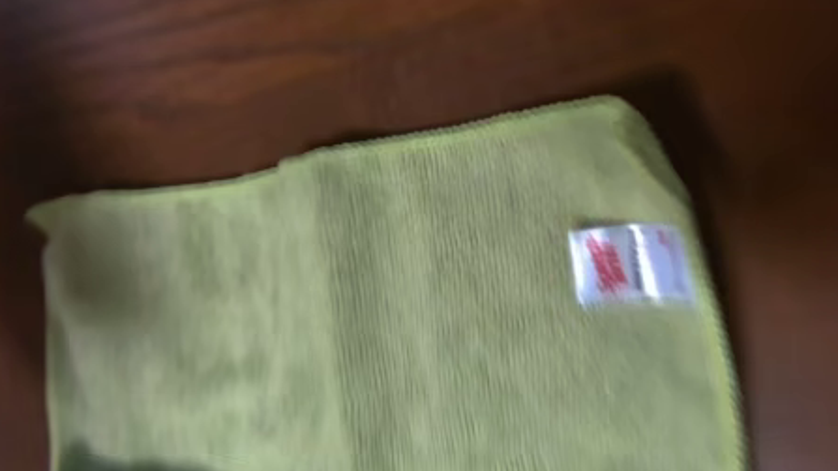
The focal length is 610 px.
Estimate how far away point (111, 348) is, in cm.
27.3
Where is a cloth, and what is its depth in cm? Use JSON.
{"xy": [360, 351], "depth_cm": 22.1}
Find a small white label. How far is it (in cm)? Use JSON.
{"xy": [634, 263], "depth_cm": 18.0}
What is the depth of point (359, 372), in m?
0.22
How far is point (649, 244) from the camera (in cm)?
17.8
